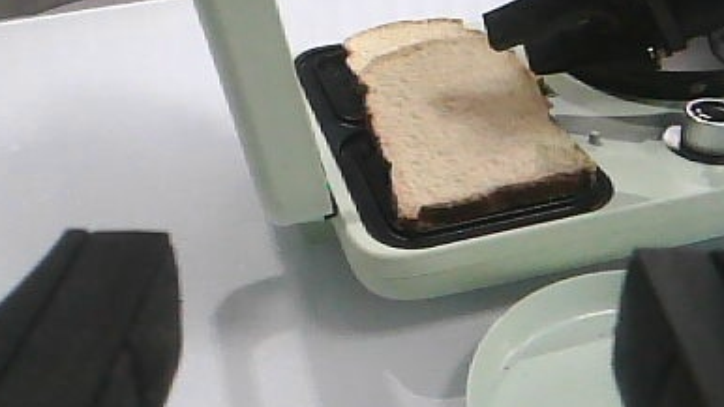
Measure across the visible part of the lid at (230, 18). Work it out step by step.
True span ≈ 2.9 cm
Endpoints: (204, 27), (273, 5)
Span in pixels = sqrt((273 - 204)^2 + (27 - 5)^2) = 72 px
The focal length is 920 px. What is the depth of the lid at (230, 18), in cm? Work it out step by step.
Depth = focal length * true span / span in pixels = 920 * 2.9 / 72 = 37.1 cm
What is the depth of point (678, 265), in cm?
10.5
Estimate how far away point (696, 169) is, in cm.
50.3
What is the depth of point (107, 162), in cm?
65.1
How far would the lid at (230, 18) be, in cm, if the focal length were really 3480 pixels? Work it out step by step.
Depth = focal length * true span / span in pixels = 3480 * 2.9 / 72 = 140.2 cm
